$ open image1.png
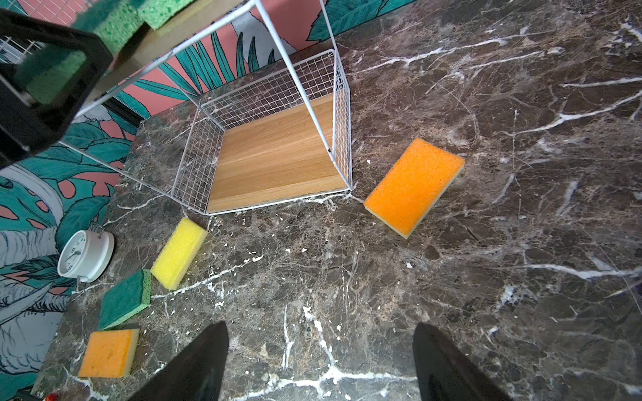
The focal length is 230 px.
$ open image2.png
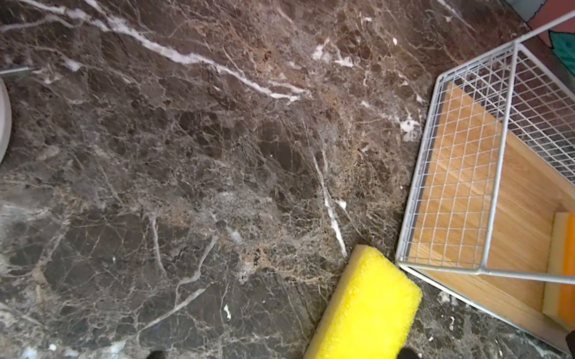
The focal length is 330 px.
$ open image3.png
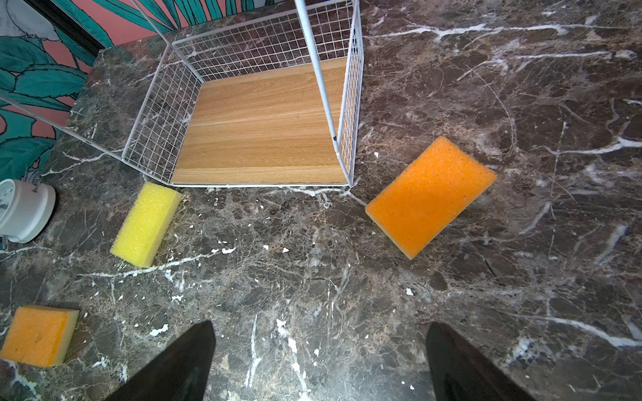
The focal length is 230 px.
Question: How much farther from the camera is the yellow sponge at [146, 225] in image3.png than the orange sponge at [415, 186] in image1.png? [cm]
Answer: 5.2 centimetres

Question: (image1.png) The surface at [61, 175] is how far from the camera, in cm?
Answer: 61.3 centimetres

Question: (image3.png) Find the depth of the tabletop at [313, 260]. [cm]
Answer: 27.4 centimetres

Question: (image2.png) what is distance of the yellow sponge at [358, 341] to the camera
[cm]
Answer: 26.5 centimetres

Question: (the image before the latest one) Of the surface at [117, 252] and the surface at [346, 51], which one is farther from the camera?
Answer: the surface at [346, 51]

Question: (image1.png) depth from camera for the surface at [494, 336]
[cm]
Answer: 22.6 centimetres

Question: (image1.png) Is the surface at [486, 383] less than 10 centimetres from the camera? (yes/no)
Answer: yes

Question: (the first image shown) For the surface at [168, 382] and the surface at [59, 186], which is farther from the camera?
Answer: the surface at [59, 186]

